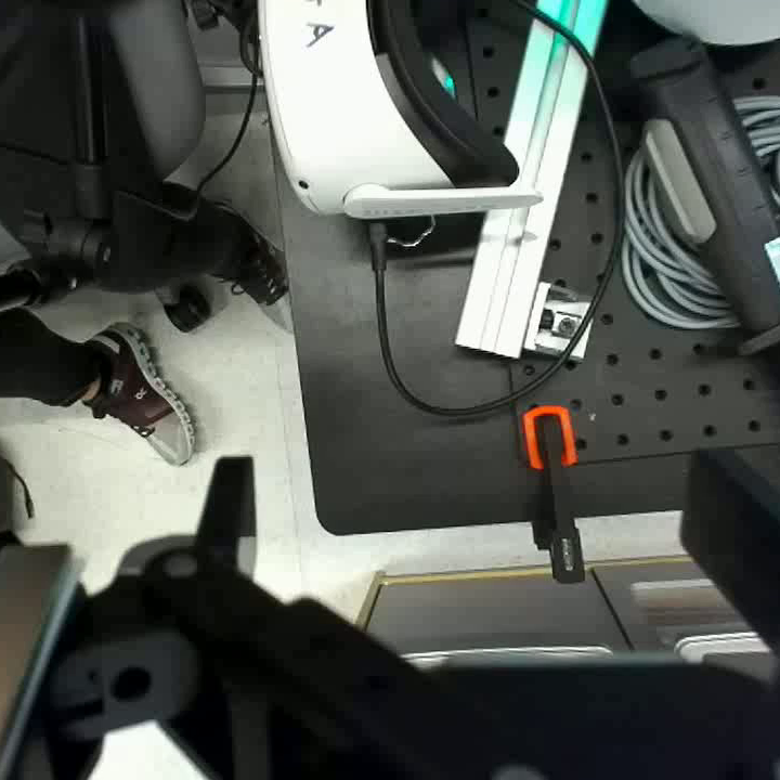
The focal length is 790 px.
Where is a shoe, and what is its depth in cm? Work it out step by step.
Position in the image: (135, 399)
Edges: (96, 336), (168, 462)
Apparent size = √((168 - 96)² + (462 - 336)²) = 145 px
Actual size ≈ 23.1 cm
Distance from the camera = focal length · actual size / apparent size = 790 · 23.1 / 145 = 125.9 cm
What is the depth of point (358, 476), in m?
0.573
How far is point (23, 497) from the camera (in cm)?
143.9
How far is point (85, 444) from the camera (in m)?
1.410
